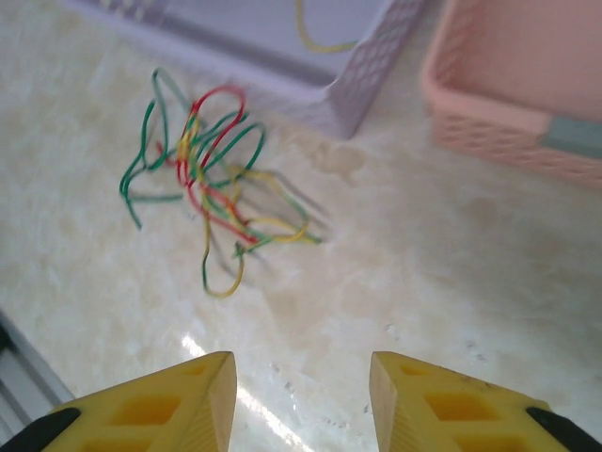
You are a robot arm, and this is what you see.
Measured against the claw, the lilac basket seen at (241, 42) lies left.
The fingertips would draw level with the pink basket seen at (513, 72) after a forward move of 21.2 cm.
The camera depth at the lilac basket seen at (241, 42) is 33.1 cm.
Aligning the TCP with the pink basket seen at (513, 72) requires a shift to the right.
To bring the jaws onto the pink basket seen at (513, 72) vertically in the wrist view, the gripper should travel 6.0 cm up.
